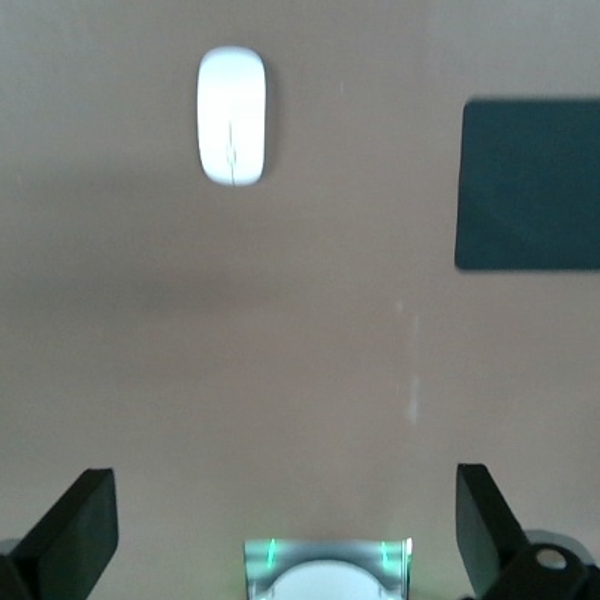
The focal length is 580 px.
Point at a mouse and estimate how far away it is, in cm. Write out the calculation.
Position in the image: (230, 115)
Opposite edges: (231, 46), (231, 184)
Apparent size = 184 - 46 = 138 px
Physical size ≈ 11.9 cm
Depth = focal length × physical size / apparent size = 580 × 11.9 / 138 = 50.0 cm
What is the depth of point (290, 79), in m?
0.50
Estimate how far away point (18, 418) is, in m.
0.61
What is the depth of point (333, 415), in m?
0.61
